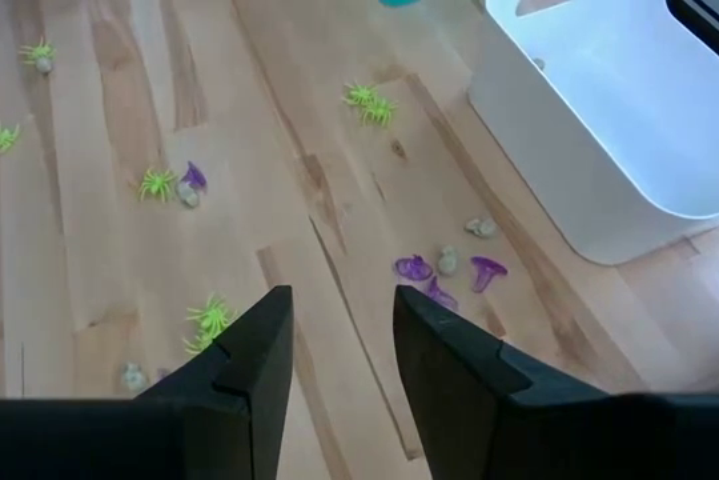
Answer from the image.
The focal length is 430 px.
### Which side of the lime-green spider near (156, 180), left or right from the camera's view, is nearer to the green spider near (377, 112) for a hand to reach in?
Right.

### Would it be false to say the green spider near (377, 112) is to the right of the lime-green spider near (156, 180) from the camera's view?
No.

